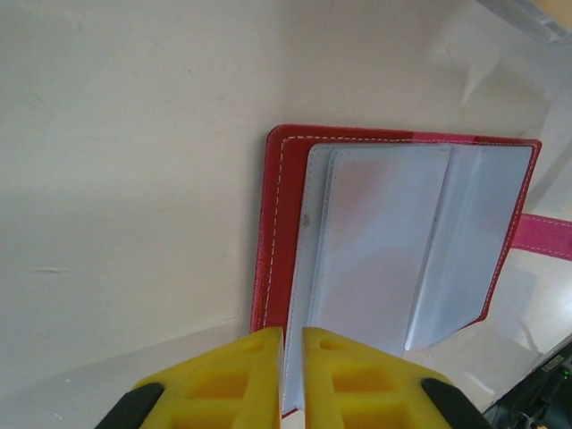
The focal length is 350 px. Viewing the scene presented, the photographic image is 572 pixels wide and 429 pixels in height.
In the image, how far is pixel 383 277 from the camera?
0.421 ft

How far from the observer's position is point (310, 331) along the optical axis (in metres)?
0.09

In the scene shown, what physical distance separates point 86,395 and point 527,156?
19.7 cm

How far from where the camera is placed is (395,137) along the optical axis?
4.60 inches

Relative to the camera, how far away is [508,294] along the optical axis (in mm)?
233

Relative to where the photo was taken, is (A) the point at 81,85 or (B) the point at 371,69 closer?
(A) the point at 81,85

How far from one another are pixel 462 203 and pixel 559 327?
30.1cm

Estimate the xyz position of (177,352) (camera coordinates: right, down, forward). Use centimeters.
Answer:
(-3.1, 3.9, 9.9)

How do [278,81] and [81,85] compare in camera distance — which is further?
[278,81]

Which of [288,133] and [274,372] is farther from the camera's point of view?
[288,133]

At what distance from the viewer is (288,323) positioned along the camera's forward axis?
0.362 ft

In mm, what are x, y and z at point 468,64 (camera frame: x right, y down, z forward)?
(69, -56, 132)

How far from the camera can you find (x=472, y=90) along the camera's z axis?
138 mm

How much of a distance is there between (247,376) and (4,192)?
0.06m

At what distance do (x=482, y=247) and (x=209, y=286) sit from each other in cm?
13.5

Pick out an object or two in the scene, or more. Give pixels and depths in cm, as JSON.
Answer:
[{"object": "card holder", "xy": [384, 232], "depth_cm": 12.0}]

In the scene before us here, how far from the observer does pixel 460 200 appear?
0.471ft

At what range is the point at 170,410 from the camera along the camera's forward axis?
0.183 feet
